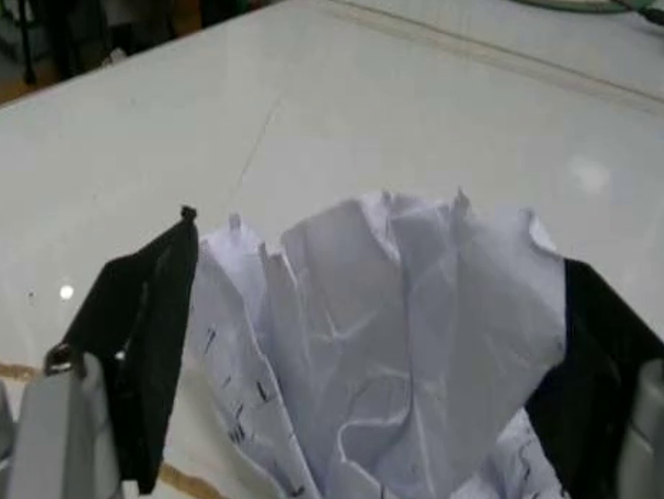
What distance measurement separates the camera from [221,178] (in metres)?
0.26

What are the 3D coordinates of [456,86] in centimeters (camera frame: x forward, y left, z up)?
(35.2, -9.1, 9.0)

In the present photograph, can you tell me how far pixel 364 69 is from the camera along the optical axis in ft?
1.20

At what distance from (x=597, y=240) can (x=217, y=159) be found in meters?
0.21

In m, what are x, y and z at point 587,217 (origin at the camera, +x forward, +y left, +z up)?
(0.260, -0.134, 0.013)

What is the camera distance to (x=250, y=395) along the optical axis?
0.15m

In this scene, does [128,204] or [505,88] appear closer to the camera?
[128,204]

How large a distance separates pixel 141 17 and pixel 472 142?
1.67 m

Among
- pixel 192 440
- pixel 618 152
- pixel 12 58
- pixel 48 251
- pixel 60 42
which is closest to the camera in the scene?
pixel 192 440

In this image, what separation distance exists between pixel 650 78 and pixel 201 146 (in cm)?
34.3

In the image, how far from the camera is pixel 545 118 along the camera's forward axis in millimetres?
328

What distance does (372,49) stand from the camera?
391 millimetres

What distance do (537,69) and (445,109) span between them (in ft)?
0.34

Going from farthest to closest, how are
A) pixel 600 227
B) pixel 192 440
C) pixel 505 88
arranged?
pixel 505 88, pixel 600 227, pixel 192 440

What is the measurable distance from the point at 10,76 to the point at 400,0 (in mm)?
2355

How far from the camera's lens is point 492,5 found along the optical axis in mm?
482

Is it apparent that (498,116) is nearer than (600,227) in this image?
No

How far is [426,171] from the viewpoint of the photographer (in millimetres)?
278

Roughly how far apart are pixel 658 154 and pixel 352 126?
188 mm

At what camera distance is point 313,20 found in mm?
429

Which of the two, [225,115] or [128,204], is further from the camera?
[225,115]

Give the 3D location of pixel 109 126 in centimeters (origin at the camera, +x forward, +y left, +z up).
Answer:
(29.0, 14.5, 6.0)

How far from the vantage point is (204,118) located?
30.4 centimetres
